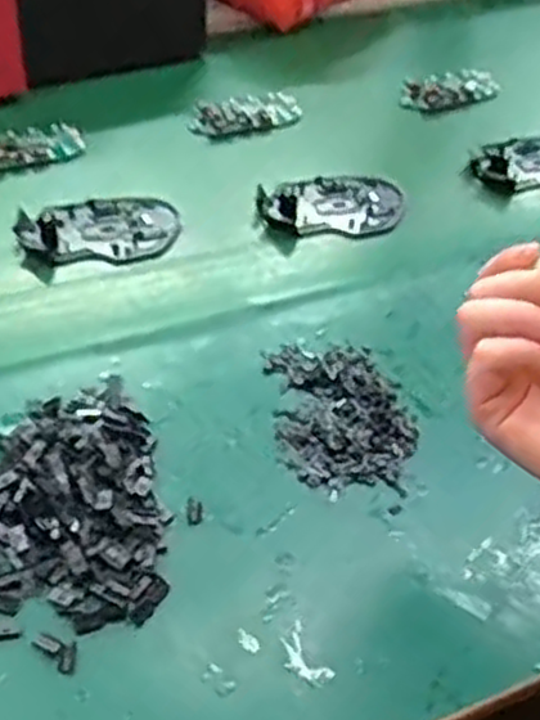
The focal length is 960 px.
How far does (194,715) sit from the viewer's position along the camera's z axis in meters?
0.452

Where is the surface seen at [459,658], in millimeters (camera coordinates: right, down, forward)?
(97, 154, 488)

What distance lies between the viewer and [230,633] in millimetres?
483

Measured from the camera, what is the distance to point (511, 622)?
1.653 ft

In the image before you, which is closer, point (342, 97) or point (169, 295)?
point (169, 295)

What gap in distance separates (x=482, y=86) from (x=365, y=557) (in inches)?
22.23

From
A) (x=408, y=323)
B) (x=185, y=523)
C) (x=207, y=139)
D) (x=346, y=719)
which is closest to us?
(x=346, y=719)

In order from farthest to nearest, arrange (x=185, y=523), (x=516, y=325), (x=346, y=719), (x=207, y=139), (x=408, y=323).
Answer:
(x=207, y=139) → (x=408, y=323) → (x=185, y=523) → (x=346, y=719) → (x=516, y=325)

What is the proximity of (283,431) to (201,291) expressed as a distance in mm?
150

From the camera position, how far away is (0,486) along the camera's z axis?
0.515m

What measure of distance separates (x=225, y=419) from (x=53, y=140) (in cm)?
33.2

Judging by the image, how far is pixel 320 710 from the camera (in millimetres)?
458

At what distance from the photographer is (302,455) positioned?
0.563 metres

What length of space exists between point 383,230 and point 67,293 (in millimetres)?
250

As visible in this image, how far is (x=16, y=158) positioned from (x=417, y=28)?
0.503m

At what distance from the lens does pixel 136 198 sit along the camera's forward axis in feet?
2.438

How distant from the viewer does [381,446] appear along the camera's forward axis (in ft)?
1.867

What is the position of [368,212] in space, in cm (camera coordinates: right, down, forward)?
(7.6, -11.4, 75.1)

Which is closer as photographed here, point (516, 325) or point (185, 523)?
point (516, 325)

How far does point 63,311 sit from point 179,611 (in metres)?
0.249

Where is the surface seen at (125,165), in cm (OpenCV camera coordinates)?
(-11.5, -15.4, 76.9)

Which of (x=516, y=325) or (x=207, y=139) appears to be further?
(x=207, y=139)

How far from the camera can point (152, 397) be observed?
583 millimetres
